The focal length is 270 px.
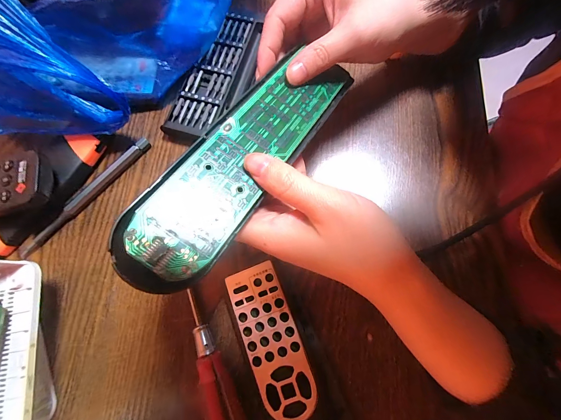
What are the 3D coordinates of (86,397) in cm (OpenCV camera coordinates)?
(-14.3, 13.8, 20.3)

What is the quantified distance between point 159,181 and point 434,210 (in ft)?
0.73

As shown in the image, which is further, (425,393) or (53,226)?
(53,226)

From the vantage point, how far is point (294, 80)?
175 millimetres

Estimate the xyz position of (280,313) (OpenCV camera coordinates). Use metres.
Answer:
(0.000, 0.077, 0.201)

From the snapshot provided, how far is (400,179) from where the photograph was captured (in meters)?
0.25

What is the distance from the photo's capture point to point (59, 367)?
20.7 centimetres

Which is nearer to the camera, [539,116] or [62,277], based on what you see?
[539,116]

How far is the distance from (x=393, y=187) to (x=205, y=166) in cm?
17.7

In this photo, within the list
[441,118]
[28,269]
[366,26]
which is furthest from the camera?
[441,118]

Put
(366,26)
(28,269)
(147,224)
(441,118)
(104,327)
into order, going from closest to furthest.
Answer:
(147,224), (366,26), (28,269), (104,327), (441,118)

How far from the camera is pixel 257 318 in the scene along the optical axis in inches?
8.01

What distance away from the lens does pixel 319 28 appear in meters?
0.19

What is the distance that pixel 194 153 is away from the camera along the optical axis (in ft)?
0.47

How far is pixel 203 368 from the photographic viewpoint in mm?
188

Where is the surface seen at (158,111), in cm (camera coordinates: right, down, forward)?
(-12.1, -9.9, 27.2)

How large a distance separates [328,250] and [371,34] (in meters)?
0.14

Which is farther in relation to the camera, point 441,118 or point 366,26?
point 441,118

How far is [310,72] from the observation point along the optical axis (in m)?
0.17

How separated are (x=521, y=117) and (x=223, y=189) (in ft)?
0.82

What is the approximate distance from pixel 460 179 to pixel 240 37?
0.26 meters

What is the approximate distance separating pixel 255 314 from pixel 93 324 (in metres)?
0.13

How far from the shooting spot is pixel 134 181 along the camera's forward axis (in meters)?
0.25
